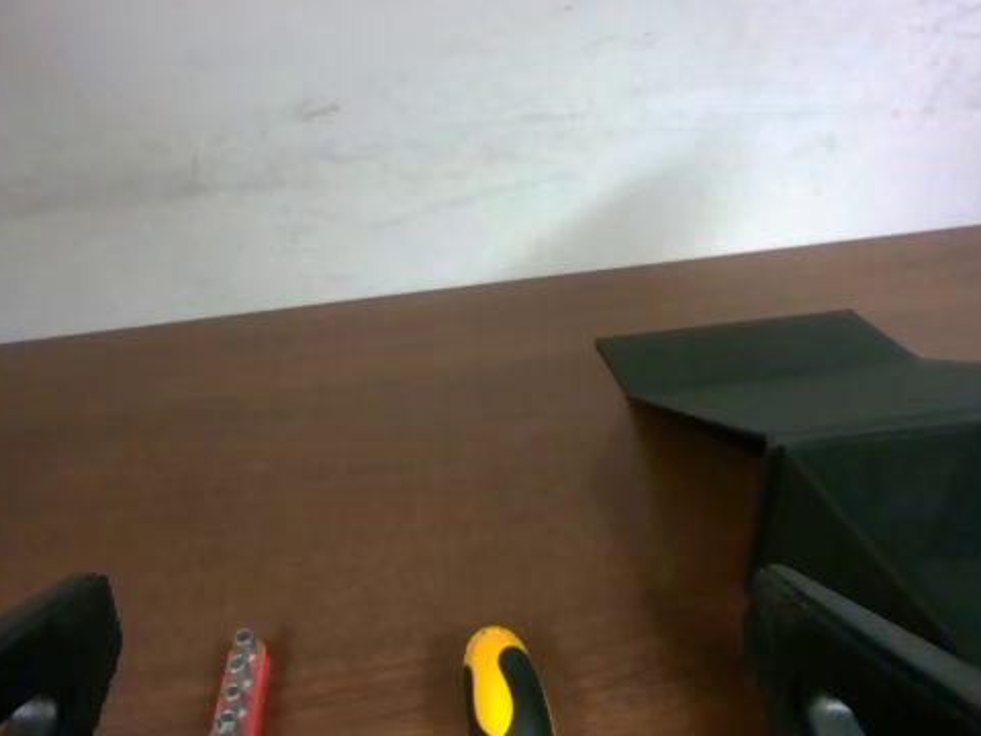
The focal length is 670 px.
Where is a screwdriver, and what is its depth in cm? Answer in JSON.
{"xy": [507, 706], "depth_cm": 23.3}
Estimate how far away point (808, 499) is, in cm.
25.5
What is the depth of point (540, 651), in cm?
28.5
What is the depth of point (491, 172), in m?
0.593
